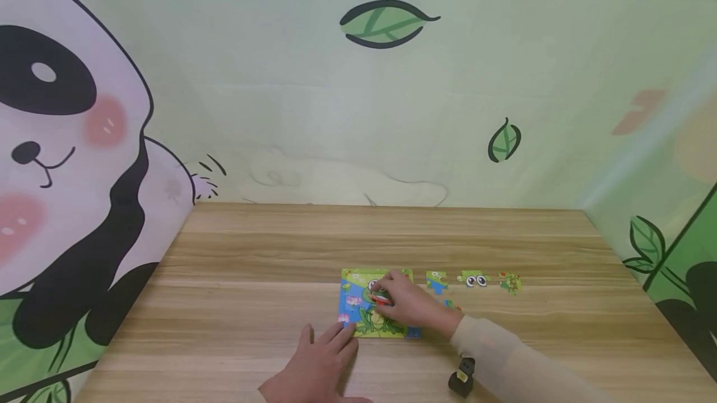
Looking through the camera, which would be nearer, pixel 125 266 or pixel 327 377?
pixel 327 377

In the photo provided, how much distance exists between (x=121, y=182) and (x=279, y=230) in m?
0.309

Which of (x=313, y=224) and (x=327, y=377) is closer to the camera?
(x=327, y=377)

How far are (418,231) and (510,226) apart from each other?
0.751 ft

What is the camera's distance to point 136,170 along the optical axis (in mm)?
533

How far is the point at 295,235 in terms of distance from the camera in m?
0.677

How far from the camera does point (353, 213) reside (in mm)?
733

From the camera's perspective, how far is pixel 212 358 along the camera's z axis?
19.00 inches

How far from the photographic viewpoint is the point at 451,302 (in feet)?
1.837

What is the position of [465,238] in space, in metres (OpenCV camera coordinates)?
(0.239, 0.097, 0.680)

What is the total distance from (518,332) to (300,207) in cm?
55.3

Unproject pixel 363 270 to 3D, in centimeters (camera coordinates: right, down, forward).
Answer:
(0.1, 16.2, 60.7)

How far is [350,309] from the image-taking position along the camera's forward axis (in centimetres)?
54.5

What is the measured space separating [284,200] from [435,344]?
0.490 metres

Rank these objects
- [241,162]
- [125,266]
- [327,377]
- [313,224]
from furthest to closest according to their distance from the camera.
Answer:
[313,224] → [241,162] → [125,266] → [327,377]

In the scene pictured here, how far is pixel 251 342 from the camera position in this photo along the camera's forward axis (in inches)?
19.71

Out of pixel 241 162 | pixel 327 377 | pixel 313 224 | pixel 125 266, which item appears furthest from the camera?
pixel 313 224

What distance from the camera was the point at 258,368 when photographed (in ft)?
1.551

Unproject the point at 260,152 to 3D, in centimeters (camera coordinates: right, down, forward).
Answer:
(-21.7, -11.5, 61.4)

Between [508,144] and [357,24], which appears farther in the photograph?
[508,144]

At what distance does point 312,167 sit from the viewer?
0.646 meters

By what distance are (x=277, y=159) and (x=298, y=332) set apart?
1.257 feet

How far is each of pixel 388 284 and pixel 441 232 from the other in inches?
9.49
